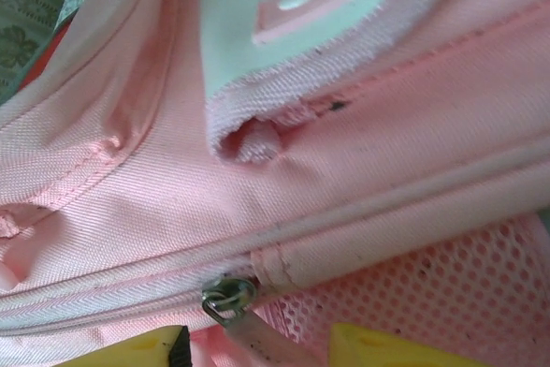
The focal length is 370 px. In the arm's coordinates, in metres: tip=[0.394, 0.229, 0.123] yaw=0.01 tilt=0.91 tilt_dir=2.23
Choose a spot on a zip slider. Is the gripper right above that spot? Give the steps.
Zip slider: at (228, 298)
Where the gripper would land: (258, 341)
Gap right in the picture ≈ -0.004 m
Gap up in the picture ≈ 0.011 m
Picture right, in the arm's axes = (cos(yaw), sin(yaw)) = (cos(0.01), sin(0.01)) = (1.000, 0.010)
Picture up, in the arm's axes = (-sin(yaw), cos(yaw)) = (-0.010, 1.000)
Move = gap right × picture right + gap up × picture up = -0.004 × (1.000, 0.010) + 0.011 × (-0.010, 1.000) = (-0.004, 0.011) m
New position = tip + move = (0.394, 0.229) + (-0.004, 0.011) = (0.390, 0.240) m
Length of the move = √((-0.004)² + 0.011²) = 0.012 m
Lined up (within 0.02 m)? 0.012 < 0.02, so yes
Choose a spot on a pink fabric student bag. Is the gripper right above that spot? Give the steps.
Pink fabric student bag: at (118, 187)
Where the gripper would land: (258, 341)
Gap right in the picture ≈ -0.036 m
Gap up in the picture ≈ 0.043 m
Picture right, in the arm's axes = (cos(yaw), sin(yaw)) = (cos(0.01), sin(0.01)) = (1.000, 0.010)
Picture up, in the arm's axes = (-sin(yaw), cos(yaw)) = (-0.010, 1.000)
Move = gap right × picture right + gap up × picture up = -0.036 × (1.000, 0.010) + 0.043 × (-0.010, 1.000) = (-0.036, 0.043) m
New position = tip + move = (0.394, 0.229) + (-0.036, 0.043) = (0.358, 0.272) m
Length of the move = √((-0.036)² + 0.043²) = 0.056 m
Lined up (within 0.02 m)? 0.056 ≥ 0.02, so no
